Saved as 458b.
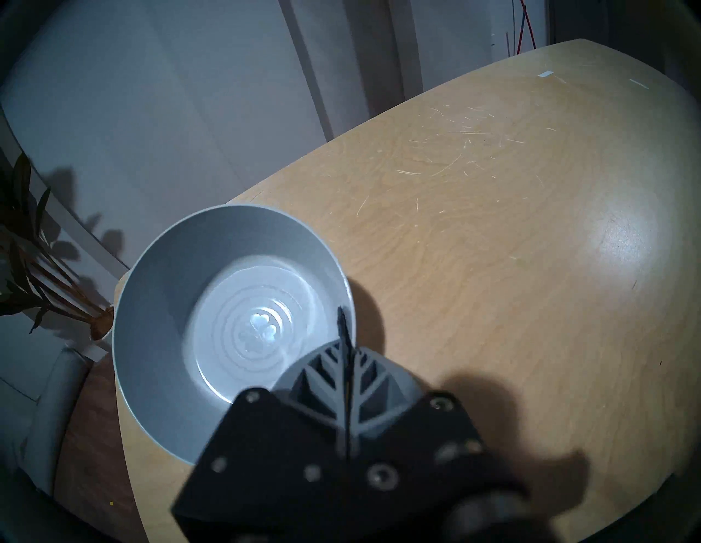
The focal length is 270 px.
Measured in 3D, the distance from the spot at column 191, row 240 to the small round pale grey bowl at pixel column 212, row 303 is 4.2 centimeters.
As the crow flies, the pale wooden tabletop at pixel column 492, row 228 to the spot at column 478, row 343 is 9.0 centimeters.
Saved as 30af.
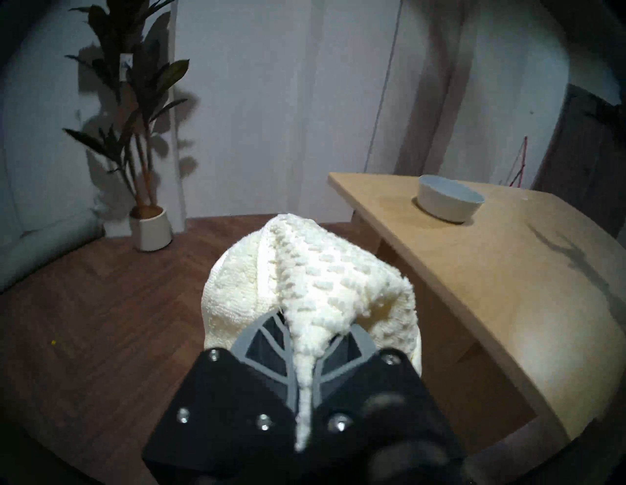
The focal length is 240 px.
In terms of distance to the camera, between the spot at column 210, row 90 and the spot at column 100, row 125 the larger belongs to the spot at column 210, row 90.
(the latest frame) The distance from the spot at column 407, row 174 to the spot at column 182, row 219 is 194.1 centimeters.
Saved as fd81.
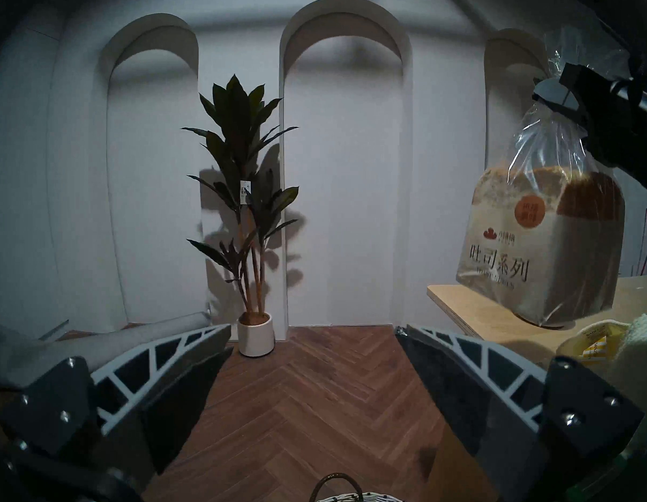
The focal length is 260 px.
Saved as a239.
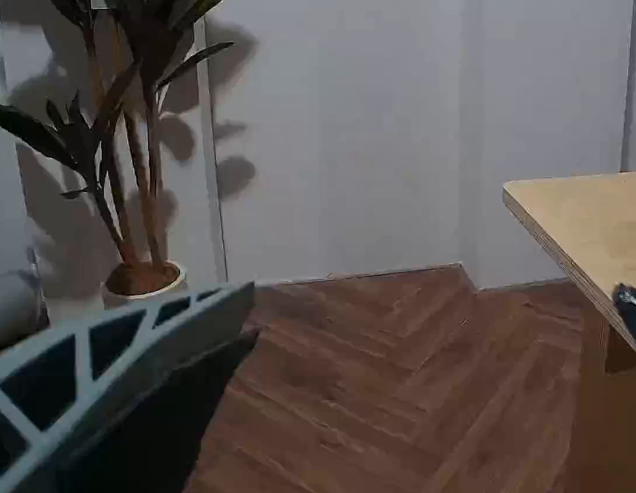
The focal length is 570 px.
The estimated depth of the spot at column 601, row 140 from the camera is 167.5 centimeters.
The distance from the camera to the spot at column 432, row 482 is 118.8 centimeters.
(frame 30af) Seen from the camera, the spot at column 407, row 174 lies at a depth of 217.0 centimeters.
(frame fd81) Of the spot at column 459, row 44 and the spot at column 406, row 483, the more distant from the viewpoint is the spot at column 459, row 44.
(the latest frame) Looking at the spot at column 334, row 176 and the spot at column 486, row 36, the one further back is the spot at column 334, row 176.
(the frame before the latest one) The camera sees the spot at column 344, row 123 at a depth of 167.3 centimeters.
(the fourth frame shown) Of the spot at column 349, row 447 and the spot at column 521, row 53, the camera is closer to the spot at column 349, row 447.
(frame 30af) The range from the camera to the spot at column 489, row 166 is 224.2 centimeters.
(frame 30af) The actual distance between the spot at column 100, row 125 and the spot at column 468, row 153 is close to 279.4 centimeters.
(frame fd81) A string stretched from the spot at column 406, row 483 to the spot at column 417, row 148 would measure 165.0 centimeters.
